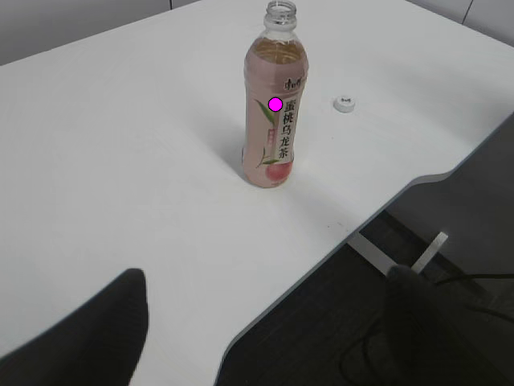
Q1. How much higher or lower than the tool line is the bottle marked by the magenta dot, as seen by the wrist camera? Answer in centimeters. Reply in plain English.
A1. The vertical component of the bottle marked by the magenta dot's offset from the gripper axis, in the wrist image, is 0.8 centimetres up.

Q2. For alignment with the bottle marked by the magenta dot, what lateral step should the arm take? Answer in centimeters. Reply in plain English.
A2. For the fingers to line up with the bottle marked by the magenta dot, the hand should shift 1.3 centimetres to the right.

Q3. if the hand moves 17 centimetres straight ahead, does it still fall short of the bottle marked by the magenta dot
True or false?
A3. True.

